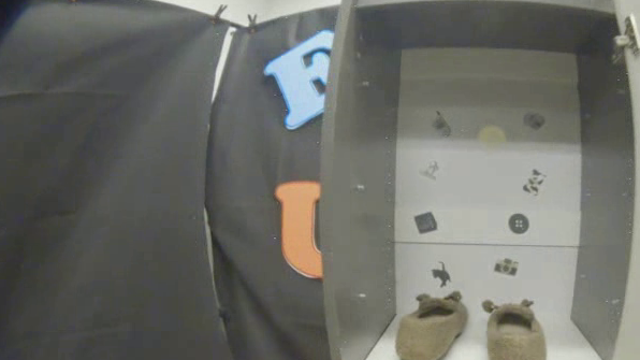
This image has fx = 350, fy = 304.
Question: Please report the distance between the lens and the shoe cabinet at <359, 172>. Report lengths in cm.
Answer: The camera is 48.5 centimetres from the shoe cabinet at <359, 172>.

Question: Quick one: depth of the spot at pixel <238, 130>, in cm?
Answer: It's 120.1 centimetres away.

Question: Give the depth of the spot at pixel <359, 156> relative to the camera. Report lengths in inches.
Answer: About 19.0 inches.

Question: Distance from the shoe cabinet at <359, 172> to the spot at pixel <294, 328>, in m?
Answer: Somewhere around 0.759 metres.

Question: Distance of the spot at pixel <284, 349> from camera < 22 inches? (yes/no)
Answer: No

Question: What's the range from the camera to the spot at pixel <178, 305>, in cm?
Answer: 101.9 centimetres from the camera.

